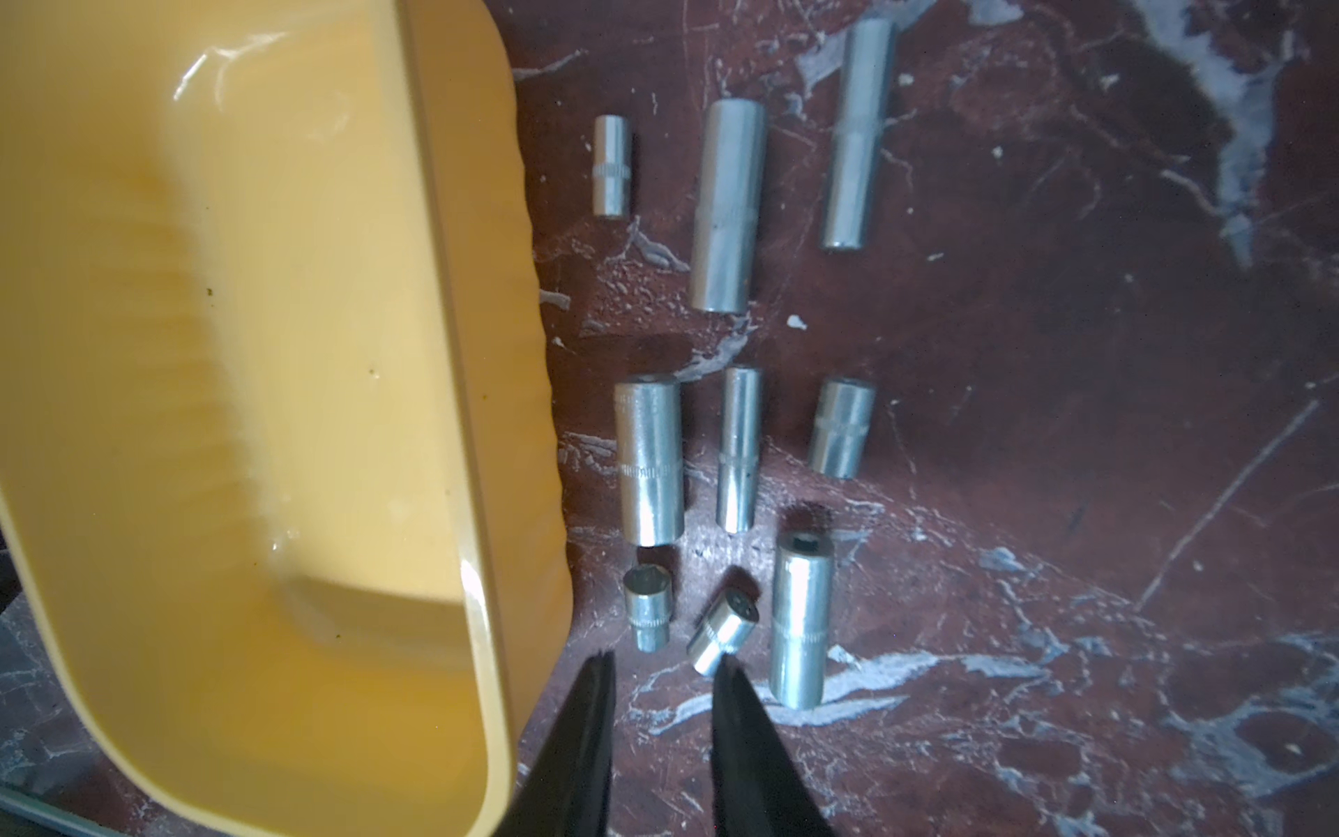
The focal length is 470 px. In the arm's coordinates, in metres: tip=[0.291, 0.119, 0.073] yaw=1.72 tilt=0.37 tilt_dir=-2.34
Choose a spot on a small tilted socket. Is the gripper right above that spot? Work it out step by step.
Small tilted socket: at (720, 632)
Spot straight below the gripper: (707, 539)
Error right in the picture ≈ 0.006 m
Error up in the picture ≈ -0.024 m
Picture right, in the arm's axes = (cos(yaw), sin(yaw)) = (cos(1.72), sin(1.72)) = (-0.149, 0.989)
Picture up, in the arm's axes = (-sin(yaw), cos(yaw)) = (-0.989, -0.149)
Move = error right * picture right + error up * picture up = 0.006 * (-0.149, 0.989) + (-0.024) * (-0.989, -0.149) = (0.023, 0.010) m
Target = tip + move = (0.291, 0.119) + (0.023, 0.010) = (0.314, 0.129) m
Distance to move = sqrt(0.023^2 + 0.010^2) = 0.025 m
Lined up (within 0.02 m)? 0.025 >= 0.02, so no
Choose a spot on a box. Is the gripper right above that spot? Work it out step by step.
Box: at (321, 349)
Spot straight below the gripper: (707, 539)
Error right in the picture ≈ -0.145 m
Error up in the picture ≈ 0.057 m
Picture right, in the arm's axes = (cos(yaw), sin(yaw)) = (cos(1.72), sin(1.72)) = (-0.149, 0.989)
Picture up, in the arm's axes = (-sin(yaw), cos(yaw)) = (-0.989, -0.149)
Move = error right * picture right + error up * picture up = -0.145 * (-0.149, 0.989) + 0.057 * (-0.989, -0.149) = (-0.035, -0.152) m
Target = tip + move = (0.291, 0.119) + (-0.035, -0.152) = (0.256, -0.033) m
Distance to move = sqrt((-0.035)^2 + (-0.152)^2) = 0.156 m
Lined up (within 0.02 m)? 0.156 >= 0.02, so no
